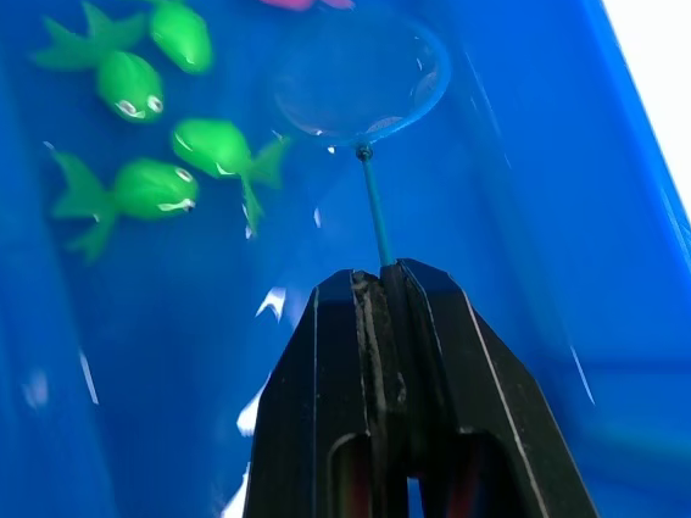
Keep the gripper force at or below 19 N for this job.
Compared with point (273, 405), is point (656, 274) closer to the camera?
No
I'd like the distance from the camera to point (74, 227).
Approx. 5.6in
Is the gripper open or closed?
Closed on a thin handle
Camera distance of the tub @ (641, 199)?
Approx. 6.1in
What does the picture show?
A black gripper holds a small round net by its thin handle over a blue tub with green toy fish and something pink at the top edge.
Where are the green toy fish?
The green toy fish are in the blue tub.
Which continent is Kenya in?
Kenya is in Africa.
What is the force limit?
19 N
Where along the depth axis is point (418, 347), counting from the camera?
Approx. 2.7in
